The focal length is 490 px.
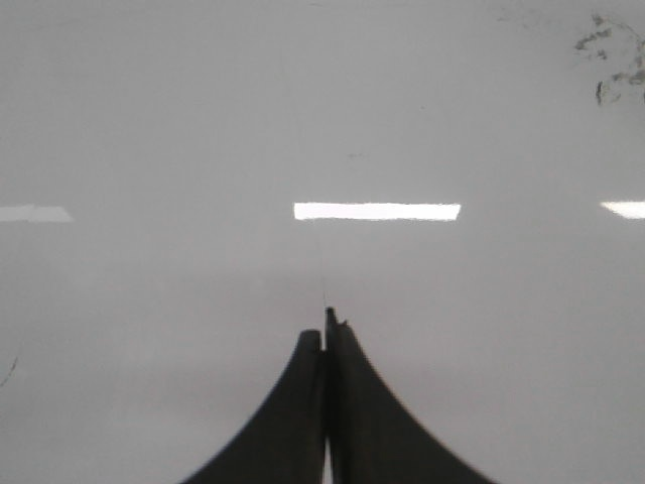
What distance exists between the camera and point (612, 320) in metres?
0.314

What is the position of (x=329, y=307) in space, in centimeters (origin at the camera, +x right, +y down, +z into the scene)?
(0.6, 4.9, 31.8)

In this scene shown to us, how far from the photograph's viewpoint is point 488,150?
318 millimetres

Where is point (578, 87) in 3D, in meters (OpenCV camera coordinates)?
(0.165, -0.091, 0.318)

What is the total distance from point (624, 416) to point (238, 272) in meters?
0.259

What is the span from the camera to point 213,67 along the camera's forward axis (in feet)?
1.066

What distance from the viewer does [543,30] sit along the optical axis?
0.319 m

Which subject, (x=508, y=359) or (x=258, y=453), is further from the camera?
(x=508, y=359)

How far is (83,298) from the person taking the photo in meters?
0.324

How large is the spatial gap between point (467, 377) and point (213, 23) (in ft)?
0.918

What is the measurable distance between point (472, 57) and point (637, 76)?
10.5cm

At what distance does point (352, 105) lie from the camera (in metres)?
0.321

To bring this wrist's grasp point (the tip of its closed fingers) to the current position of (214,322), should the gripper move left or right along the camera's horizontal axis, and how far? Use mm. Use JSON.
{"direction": "left", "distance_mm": 71}

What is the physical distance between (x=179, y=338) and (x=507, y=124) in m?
0.251

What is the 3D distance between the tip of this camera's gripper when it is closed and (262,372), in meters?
0.215

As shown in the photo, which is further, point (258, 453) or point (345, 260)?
point (345, 260)

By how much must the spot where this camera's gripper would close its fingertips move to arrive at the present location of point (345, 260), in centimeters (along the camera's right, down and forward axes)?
(1.3, -1.2, 20.2)

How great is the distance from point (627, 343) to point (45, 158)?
0.390m

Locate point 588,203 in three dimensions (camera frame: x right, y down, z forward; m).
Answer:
(0.170, -0.017, 0.316)

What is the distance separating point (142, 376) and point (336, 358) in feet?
0.864

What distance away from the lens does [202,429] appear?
0.320 metres

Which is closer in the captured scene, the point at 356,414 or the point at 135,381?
the point at 356,414

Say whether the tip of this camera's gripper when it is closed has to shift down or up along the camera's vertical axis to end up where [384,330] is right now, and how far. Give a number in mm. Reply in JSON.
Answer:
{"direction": "down", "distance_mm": 32}

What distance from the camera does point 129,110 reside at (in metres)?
0.326

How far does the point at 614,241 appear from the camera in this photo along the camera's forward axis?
0.315 meters
